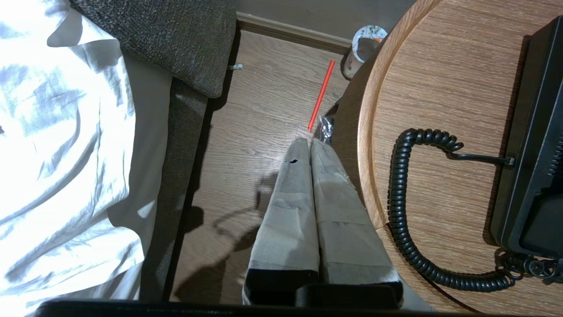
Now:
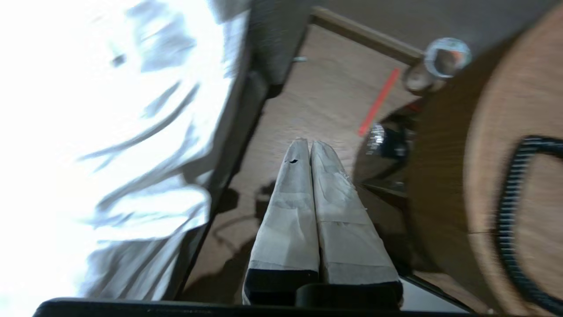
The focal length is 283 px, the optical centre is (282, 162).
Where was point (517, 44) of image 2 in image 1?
[382, 47]
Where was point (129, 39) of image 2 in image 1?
[0, 108]
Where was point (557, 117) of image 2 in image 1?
[429, 109]
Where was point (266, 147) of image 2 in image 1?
[220, 159]
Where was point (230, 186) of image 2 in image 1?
[193, 203]
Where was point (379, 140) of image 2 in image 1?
[326, 133]
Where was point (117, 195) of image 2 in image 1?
[29, 260]
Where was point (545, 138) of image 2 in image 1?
[418, 131]
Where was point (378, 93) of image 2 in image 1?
[318, 87]
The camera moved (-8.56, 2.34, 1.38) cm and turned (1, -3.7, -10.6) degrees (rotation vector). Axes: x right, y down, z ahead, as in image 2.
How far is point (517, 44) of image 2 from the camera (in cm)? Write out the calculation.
Same point in image 1: (382, 47)
Lens distortion: small
Corrected for the turn = (382, 47) rotated by (-1, 3.7, 10.6) degrees = (422, 72)
Disparity in x = 422 - 517 = -95 px
Pixels from centre = 422 - 282 = 140 px
Depth = (focal length × move right - pixels from centre × move ahead) / disparity = (283 × (-8.56) - 140 × 1.38) / (-95) = (-2422.48 - 193.2) / (-95) = -2615.68 / (-95) = 27.5 cm
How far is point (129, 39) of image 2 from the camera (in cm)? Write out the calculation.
Same point in image 1: (0, 108)
Lens distortion: small
Corrected for the turn = (0, 108) rotated by (-1, 3.7, 10.6) degrees = (48, 70)
Disparity in x = 48 - 129 = -81 px
Pixels from centre = 48 - 282 = -234 px
Depth = (focal length × move right - pixels from centre × move ahead) / disparity = (283 × (-8.56) - (-234) × 1.38) / (-81) = (-2422.48 - (-322.92)) / (-81) = -2099.56 / (-81) = 25.9 cm
